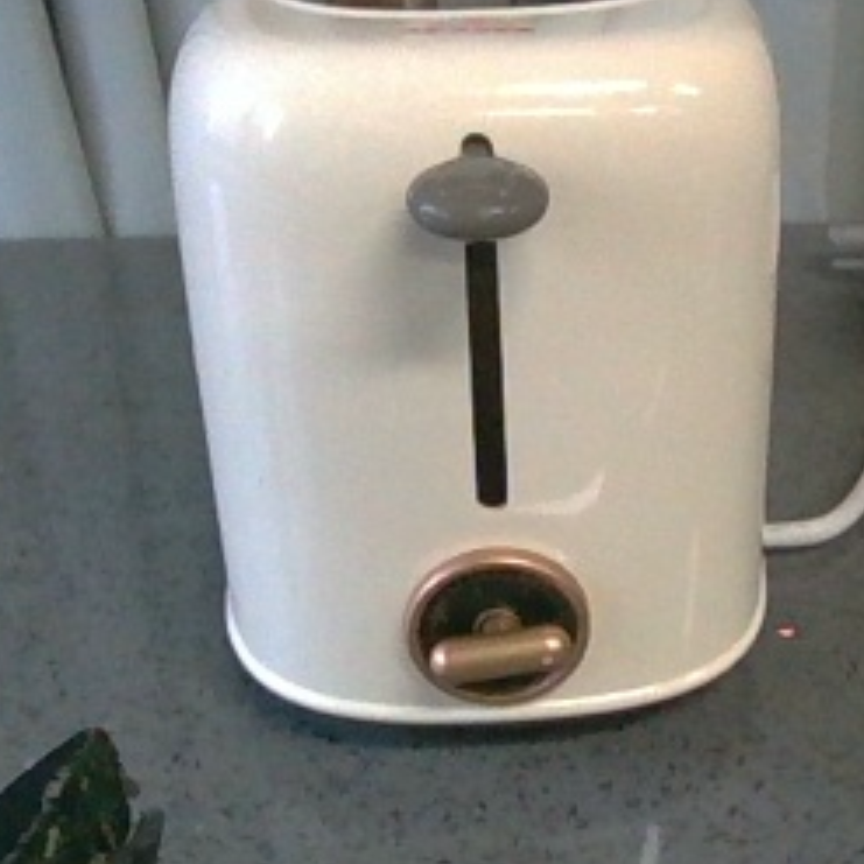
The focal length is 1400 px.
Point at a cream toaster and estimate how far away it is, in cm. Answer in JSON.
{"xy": [480, 215], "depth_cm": 22.5}
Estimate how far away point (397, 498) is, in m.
0.280
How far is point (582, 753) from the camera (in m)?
0.324
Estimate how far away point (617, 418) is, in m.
0.276
